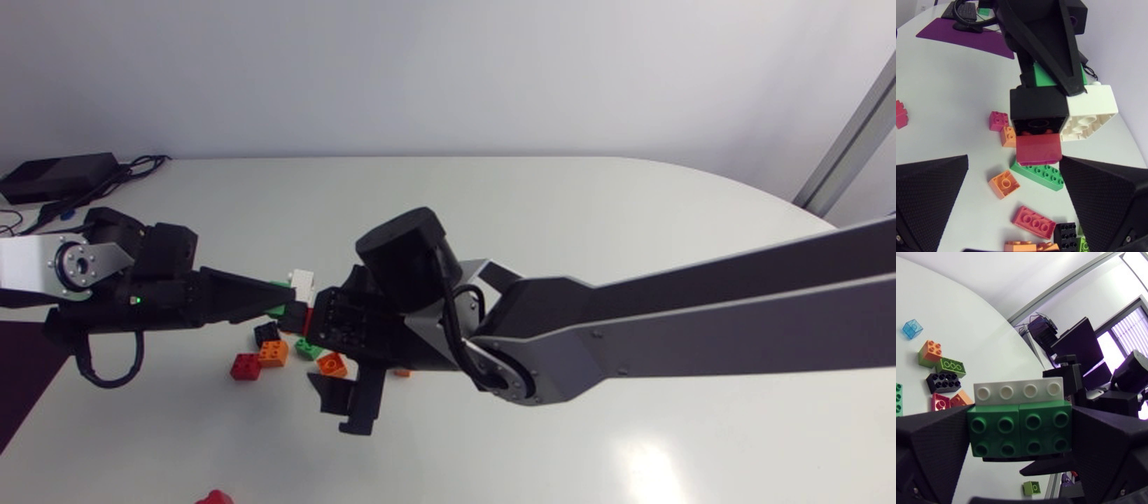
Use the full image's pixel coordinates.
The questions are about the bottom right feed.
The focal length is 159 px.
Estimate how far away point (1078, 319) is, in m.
2.163
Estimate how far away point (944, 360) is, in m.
0.295
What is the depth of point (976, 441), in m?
0.094
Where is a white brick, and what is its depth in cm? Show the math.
Pixel: (1020, 391)
Opposite edges: (974, 395), (1063, 388)
Size in the image = sqrt((1063 - 974)^2 + (395 - 388)^2) = 89 px
True size ≈ 6.4 cm
Depth = focal length * true size / size in the image = 159 * 6.4 / 89 = 11.4 cm
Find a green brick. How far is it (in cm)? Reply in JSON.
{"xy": [1023, 426], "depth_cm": 9.7}
